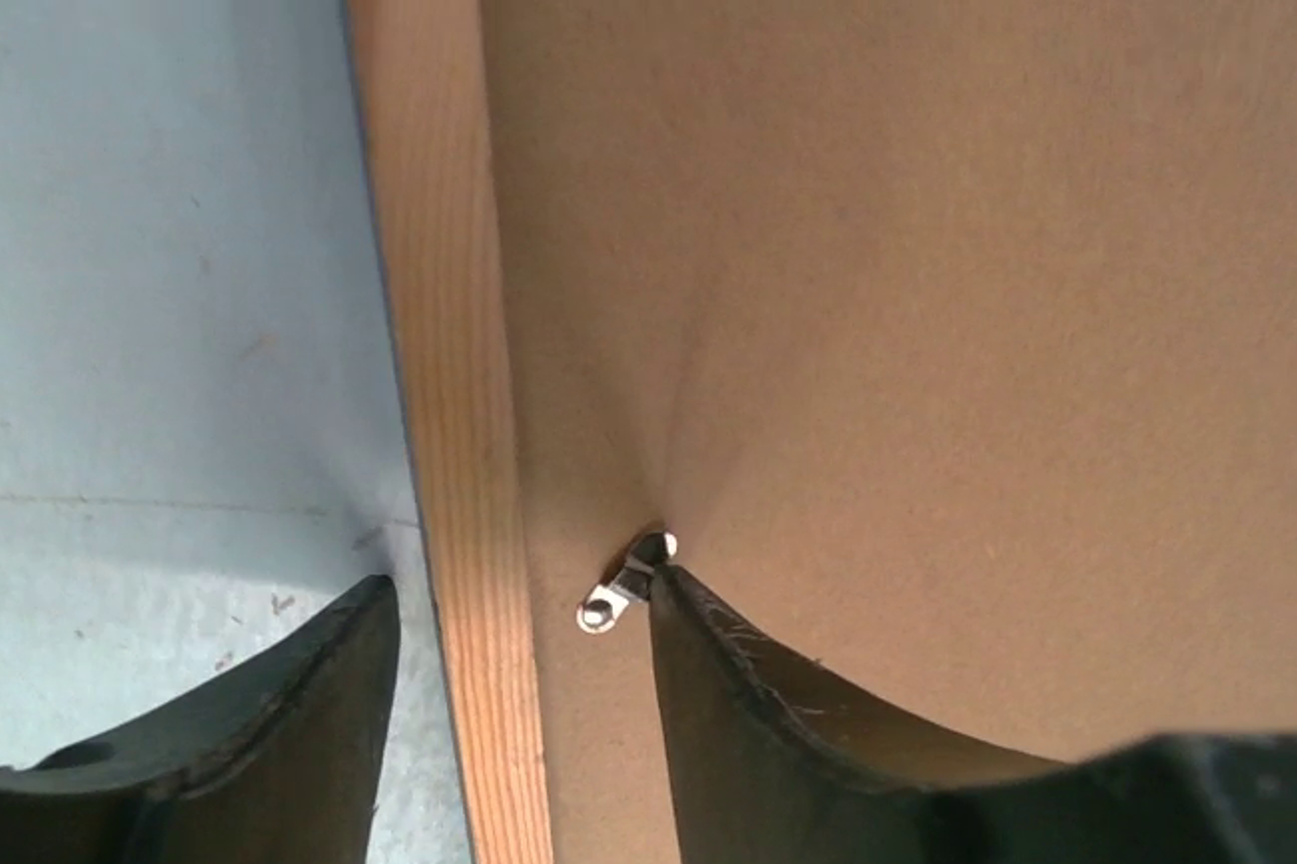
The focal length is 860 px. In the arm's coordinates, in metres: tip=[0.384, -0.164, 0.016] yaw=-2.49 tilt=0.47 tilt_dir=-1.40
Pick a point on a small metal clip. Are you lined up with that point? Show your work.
Small metal clip: at (627, 583)
Where the gripper would land: (510, 575)
Gap right in the picture ≈ 0.021 m
Gap up in the picture ≈ -0.005 m
Picture right, in the arm's axes = (cos(yaw), sin(yaw)) = (cos(-2.49), sin(-2.49)) = (-0.795, -0.606)
Picture up, in the arm's axes = (-sin(yaw), cos(yaw)) = (0.606, -0.795)
Move = gap right × picture right + gap up × picture up = 0.021 × (-0.795, -0.606) + (-0.005) × (0.606, -0.795) = (-0.020, -0.009) m
New position = tip + move = (0.384, -0.164) + (-0.020, -0.009) = (0.364, -0.173) m
Distance to move = √((-0.020)² + (-0.009)²) = 0.022 m
Lined up (within 0.02 m)? 0.022 ≥ 0.02, so no
